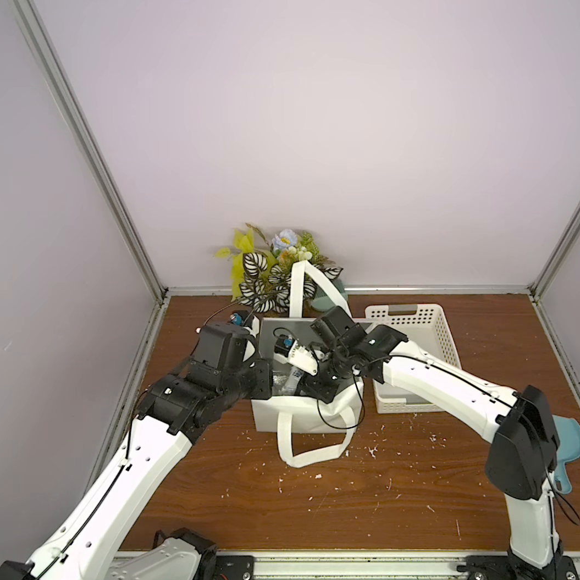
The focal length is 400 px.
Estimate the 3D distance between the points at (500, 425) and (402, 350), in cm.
17.1
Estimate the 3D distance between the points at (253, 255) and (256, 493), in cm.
52.4
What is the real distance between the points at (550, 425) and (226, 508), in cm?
64.8
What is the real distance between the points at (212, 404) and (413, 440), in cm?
57.6
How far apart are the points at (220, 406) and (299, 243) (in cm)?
57.7
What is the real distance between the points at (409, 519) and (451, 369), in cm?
42.9
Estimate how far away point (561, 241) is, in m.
1.108
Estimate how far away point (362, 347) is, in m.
0.611
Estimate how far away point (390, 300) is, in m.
1.206
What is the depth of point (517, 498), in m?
0.528
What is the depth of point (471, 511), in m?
0.829
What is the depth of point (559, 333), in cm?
118.3
